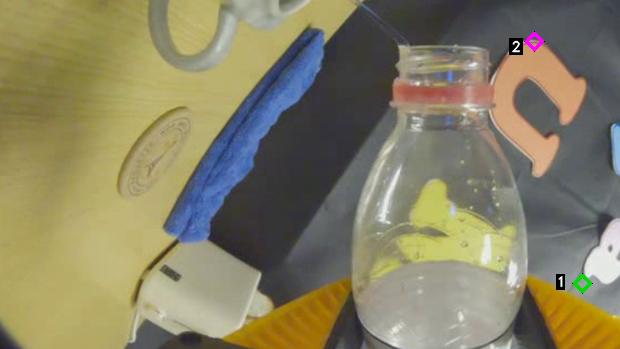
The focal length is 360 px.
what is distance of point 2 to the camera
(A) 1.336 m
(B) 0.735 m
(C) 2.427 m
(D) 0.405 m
B
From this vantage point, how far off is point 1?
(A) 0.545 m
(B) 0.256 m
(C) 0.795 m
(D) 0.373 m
C
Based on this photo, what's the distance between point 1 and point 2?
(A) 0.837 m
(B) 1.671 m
A
